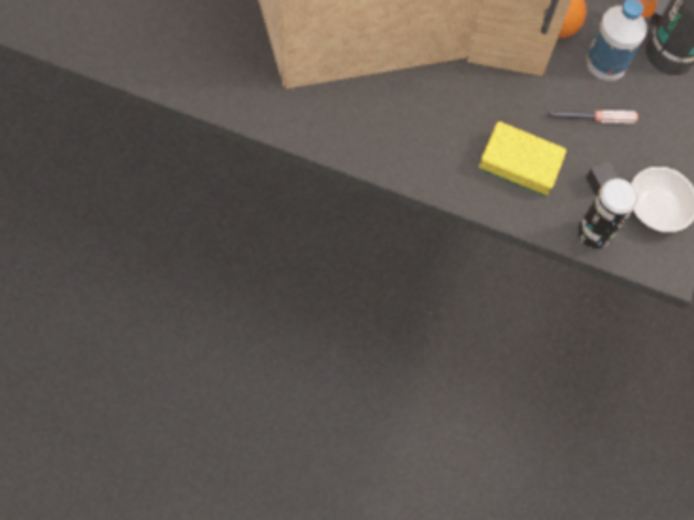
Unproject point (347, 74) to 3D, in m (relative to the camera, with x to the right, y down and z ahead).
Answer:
(0.003, -0.283, 1.402)

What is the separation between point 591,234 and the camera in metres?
1.273

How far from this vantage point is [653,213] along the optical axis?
4.367 feet

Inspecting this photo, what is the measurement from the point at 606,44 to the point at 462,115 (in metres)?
0.250

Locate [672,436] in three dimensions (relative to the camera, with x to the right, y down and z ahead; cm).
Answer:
(70.3, 38.7, 188.6)

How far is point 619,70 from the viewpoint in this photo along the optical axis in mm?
1402

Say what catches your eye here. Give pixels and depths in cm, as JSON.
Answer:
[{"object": "bowl", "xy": [664, 198], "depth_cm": 134.1}, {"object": "can", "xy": [608, 213], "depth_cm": 120.2}, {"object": "sponge", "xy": [523, 159], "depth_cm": 132.7}]

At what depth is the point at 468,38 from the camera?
1.385 m

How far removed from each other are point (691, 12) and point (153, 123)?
4.157 ft

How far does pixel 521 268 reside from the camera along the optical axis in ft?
6.658

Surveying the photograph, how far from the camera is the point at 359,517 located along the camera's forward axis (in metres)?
1.820

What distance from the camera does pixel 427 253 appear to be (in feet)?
6.688

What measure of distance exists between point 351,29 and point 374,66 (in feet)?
0.365

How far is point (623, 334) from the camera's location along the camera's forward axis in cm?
197.3
